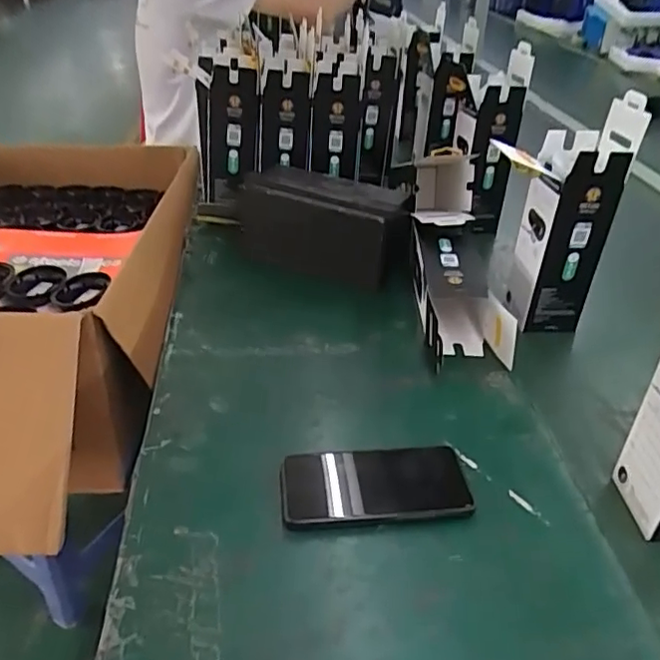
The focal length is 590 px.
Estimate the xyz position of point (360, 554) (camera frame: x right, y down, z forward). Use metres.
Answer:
(0.025, 0.181, 0.479)

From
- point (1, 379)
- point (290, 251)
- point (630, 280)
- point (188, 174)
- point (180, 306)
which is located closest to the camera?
point (1, 379)

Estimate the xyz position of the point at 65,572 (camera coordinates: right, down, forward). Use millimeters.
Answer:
(-523, 480, 1176)

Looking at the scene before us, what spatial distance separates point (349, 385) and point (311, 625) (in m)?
0.284

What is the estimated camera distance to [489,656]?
416 mm

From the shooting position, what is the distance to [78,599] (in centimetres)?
116.5

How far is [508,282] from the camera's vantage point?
2.803ft

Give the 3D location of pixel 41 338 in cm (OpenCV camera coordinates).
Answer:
(-33.7, 1.0, 69.4)

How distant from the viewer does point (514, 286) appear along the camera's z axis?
2.712 ft

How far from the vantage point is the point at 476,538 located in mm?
500

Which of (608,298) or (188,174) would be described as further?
(608,298)

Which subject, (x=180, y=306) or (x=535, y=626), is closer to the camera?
(x=535, y=626)

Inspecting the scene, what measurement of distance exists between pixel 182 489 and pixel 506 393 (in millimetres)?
357

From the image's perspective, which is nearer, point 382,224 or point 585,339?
point 382,224

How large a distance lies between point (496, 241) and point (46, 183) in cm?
107.2

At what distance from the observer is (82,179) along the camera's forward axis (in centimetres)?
145.0

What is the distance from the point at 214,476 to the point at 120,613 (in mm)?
141

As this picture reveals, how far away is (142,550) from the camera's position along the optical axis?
47.7 cm

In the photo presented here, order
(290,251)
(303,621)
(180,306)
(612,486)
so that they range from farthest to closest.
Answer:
(290,251) > (180,306) > (612,486) > (303,621)

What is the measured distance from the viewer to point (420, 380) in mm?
679

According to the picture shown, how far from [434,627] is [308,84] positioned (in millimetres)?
793

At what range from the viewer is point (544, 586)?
461 mm

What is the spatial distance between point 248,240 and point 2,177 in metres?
0.859
